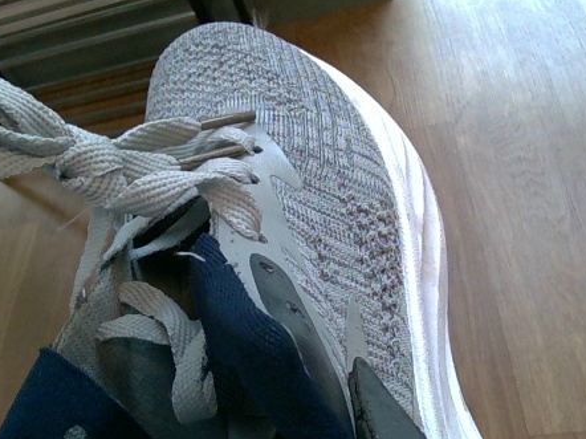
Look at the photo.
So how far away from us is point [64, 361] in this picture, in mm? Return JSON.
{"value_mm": 106}
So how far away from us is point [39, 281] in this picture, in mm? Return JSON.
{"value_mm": 787}
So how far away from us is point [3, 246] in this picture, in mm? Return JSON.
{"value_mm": 856}
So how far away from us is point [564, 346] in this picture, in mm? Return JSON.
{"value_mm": 544}
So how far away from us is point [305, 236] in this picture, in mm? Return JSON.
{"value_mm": 136}
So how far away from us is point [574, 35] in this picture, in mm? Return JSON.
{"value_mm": 806}
